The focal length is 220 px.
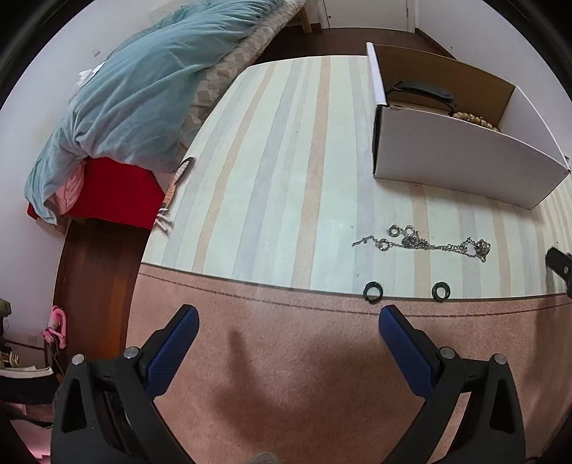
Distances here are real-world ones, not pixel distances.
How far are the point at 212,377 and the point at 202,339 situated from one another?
30mm

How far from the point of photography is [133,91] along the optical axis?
0.615ft

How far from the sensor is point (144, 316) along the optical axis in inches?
6.51

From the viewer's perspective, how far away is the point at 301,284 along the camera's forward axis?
144mm

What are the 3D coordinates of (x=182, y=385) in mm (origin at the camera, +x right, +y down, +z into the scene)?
(-84, 116, 135)

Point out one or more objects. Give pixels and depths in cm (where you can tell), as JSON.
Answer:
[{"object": "chain", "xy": [422, 244]}, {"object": "box", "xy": [461, 160], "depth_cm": 10.6}]

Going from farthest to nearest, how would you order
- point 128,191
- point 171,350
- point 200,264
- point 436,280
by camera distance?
point 128,191 > point 200,264 > point 436,280 > point 171,350

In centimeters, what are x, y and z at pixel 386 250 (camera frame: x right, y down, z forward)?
(6.7, 0.6, 13.7)

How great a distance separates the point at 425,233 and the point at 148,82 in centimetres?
36.4

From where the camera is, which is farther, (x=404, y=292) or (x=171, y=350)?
(x=404, y=292)

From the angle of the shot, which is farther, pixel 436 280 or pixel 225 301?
pixel 225 301

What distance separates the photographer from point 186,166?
0.219 m

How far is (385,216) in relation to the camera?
14.6 centimetres

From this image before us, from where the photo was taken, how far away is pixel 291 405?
0.379 ft

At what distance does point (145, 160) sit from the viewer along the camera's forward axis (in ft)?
0.815

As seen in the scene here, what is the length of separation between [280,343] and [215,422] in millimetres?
89

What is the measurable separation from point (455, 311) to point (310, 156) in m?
0.167

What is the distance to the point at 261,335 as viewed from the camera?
0.138m
